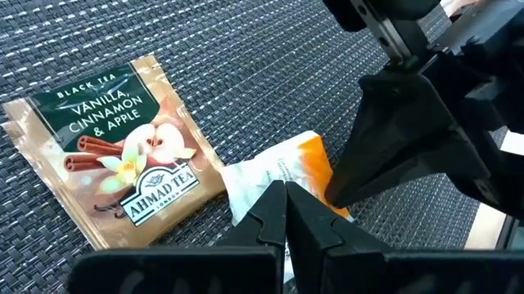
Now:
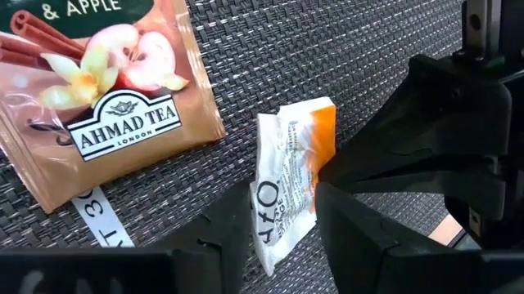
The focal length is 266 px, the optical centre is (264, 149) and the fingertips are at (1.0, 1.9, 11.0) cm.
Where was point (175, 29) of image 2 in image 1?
[178, 118]
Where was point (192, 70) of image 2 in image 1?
[197, 141]
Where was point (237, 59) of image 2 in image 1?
[227, 125]
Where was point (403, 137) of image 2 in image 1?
[377, 137]
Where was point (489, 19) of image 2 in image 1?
[391, 37]
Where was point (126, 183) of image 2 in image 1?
[169, 240]
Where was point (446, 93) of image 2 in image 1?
[389, 94]
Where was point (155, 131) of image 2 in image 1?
[181, 191]
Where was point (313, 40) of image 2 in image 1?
[280, 94]
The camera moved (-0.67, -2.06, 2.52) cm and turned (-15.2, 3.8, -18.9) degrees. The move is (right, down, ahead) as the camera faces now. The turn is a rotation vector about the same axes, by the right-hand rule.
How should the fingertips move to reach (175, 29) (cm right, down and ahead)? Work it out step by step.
Same point in image 1: (178, 118)
Lens distortion: small
Corrected for the turn = (178, 118) rotated by (15.2, -3.8, 18.9) degrees = (179, 9)
Disparity in y = 9 - 29 = -20 px
Pixels from centre = 9 - 149 = -140 px
Depth = (focal length * move down - pixels from centre * move ahead) / disparity = (266 * (-2.06) - (-140) * 2.52) / (-20) = (-547.96 - (-352.8)) / (-20) = -195.16 / (-20) = 9.8 cm
Right of the camera = (x - centre x) * depth / focal length = (175 - 264) * 9.8 / 266 = -3.3 cm
Down from the camera = (y - centre y) * depth / focal length = (29 - 149) * 9.8 / 266 = -4.4 cm
From the fingertips = (right, down, depth) - fingertips = (-3.3, -4.4, 9.8) - (1.0, 1.9, 11.0) = (-4.3, -6.3, -1.2) cm
If I closed now, would that point be between the fingertips? no
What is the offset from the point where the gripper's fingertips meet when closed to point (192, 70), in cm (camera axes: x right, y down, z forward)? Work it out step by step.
Same point in image 1: (197, 141)
Lens distortion: small
Corrected for the turn = (197, 141) rotated by (15.2, -3.8, 18.9) degrees = (193, 42)
Disparity in y = 42 - 70 = -28 px
Pixels from centre = 42 - 149 = -107 px
Depth = (focal length * move down - pixels from centre * move ahead) / disparity = (266 * (-2.06) - (-107) * 2.52) / (-28) = (-547.96 - (-269.64)) / (-28) = -278.32 / (-28) = 9.9 cm
Right of the camera = (x - centre x) * depth / focal length = (192 - 264) * 9.9 / 266 = -2.7 cm
Down from the camera = (y - centre y) * depth / focal length = (70 - 149) * 9.9 / 266 = -2.9 cm
From the fingertips = (right, down, depth) - fingertips = (-2.7, -2.9, 9.9) - (1.0, 1.9, 11.0) = (-3.7, -4.8, -1.1) cm
If I closed now, would that point be between the fingertips? no
